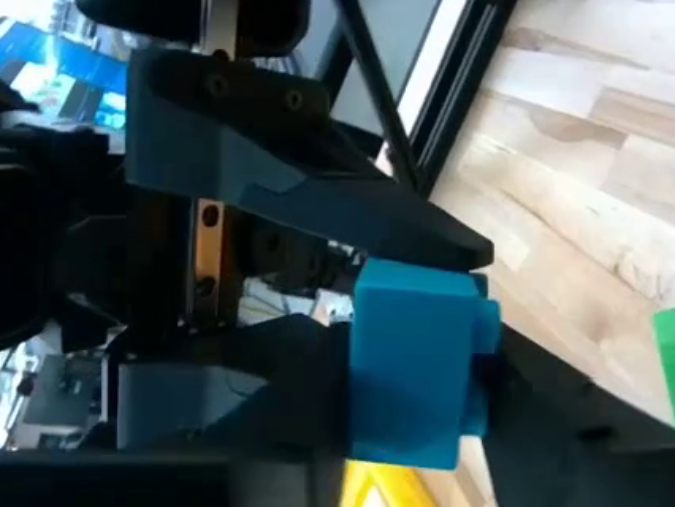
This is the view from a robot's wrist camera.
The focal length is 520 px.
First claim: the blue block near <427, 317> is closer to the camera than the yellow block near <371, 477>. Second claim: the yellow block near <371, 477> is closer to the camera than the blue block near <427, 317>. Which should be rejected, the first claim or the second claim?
the second claim
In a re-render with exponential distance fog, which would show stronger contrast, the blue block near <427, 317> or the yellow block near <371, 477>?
the blue block
